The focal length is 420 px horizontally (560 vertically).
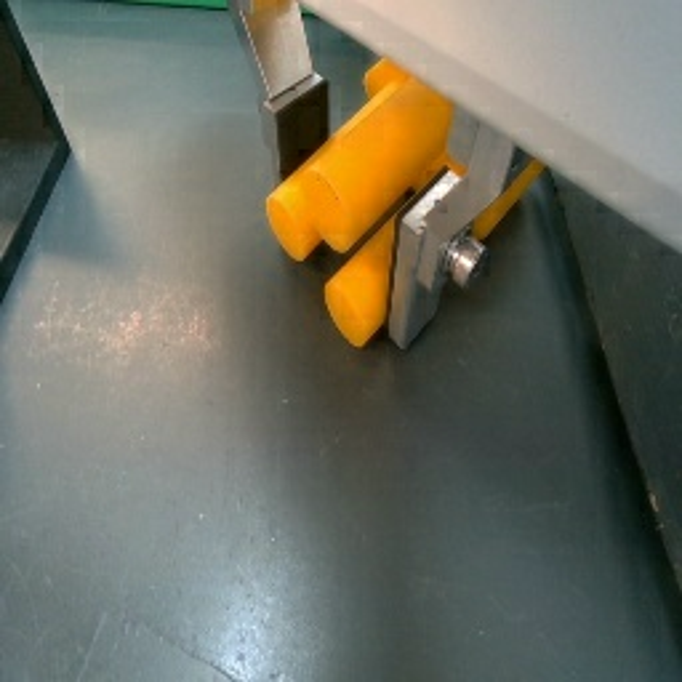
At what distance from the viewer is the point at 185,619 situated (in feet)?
0.340

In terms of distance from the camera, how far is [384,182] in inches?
5.08

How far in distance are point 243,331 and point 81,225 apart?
79mm

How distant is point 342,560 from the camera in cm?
11.0

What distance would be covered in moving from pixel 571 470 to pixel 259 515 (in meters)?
0.091

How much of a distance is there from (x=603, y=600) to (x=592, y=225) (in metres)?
0.094

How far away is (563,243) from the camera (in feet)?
0.525

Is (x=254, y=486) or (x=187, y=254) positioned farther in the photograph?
(x=187, y=254)

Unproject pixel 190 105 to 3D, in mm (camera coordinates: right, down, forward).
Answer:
(-69, -85, 200)

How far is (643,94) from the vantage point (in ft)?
0.183

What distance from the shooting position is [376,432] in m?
0.126

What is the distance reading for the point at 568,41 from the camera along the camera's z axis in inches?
2.32

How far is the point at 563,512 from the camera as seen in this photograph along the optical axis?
115 mm

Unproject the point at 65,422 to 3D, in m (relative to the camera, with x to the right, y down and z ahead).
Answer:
(-0.082, 0.019, 0.127)

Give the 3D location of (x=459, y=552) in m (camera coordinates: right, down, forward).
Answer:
(0.034, 0.043, 0.111)

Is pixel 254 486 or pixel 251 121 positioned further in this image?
pixel 251 121

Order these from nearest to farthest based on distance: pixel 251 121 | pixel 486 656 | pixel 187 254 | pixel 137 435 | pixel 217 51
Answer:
1. pixel 486 656
2. pixel 137 435
3. pixel 187 254
4. pixel 251 121
5. pixel 217 51

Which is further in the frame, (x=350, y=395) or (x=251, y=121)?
(x=251, y=121)

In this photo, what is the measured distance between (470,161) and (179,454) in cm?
9.9

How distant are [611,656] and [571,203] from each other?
0.114 m

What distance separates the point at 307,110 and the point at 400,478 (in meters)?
0.096

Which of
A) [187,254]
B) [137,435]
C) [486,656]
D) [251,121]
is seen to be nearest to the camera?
[486,656]

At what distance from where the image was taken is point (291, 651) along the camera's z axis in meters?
0.101
